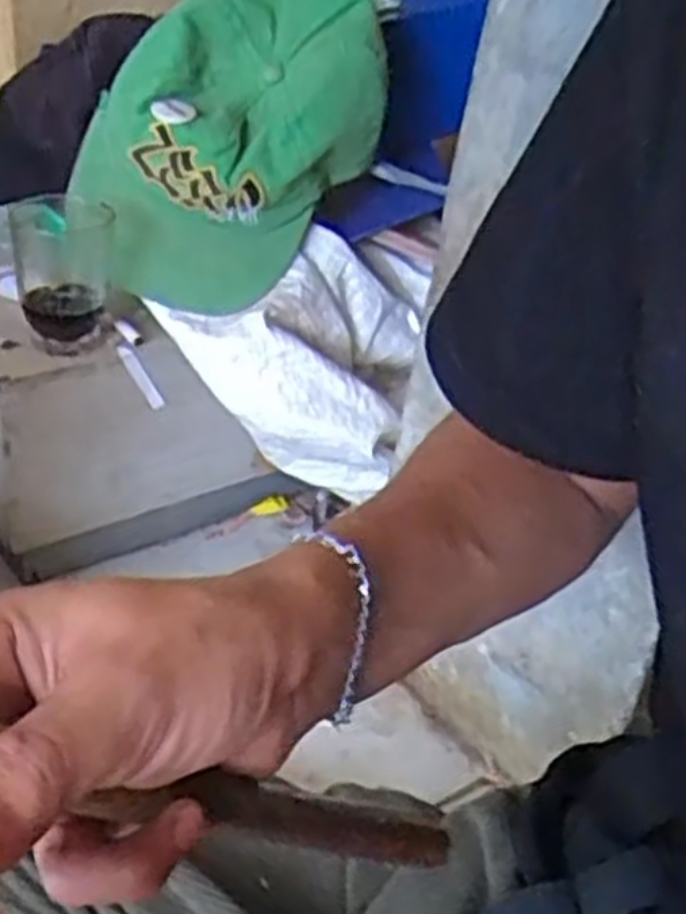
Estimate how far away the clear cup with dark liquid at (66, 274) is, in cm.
74.0
